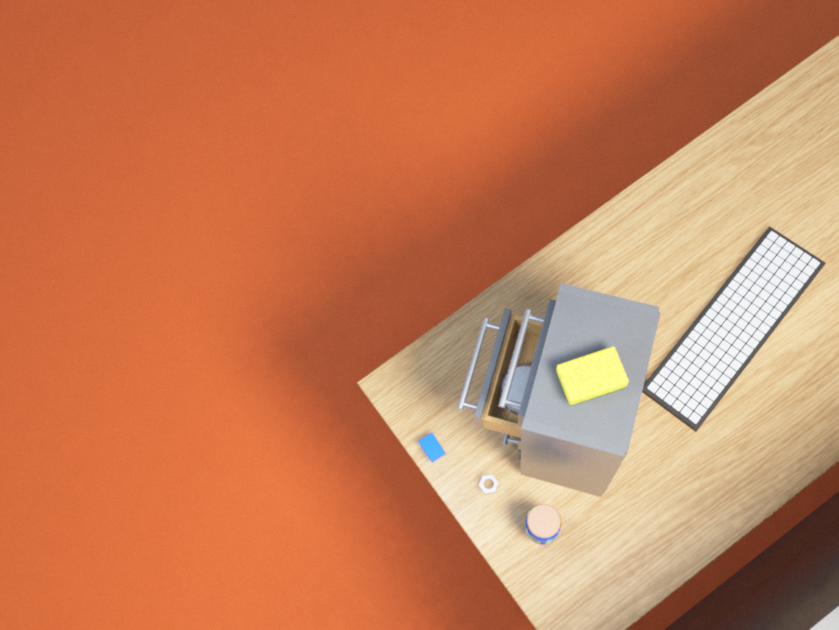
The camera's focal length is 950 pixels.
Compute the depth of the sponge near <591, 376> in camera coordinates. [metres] 1.41
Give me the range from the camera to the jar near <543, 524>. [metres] 1.68
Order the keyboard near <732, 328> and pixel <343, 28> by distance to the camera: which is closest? keyboard near <732, 328>
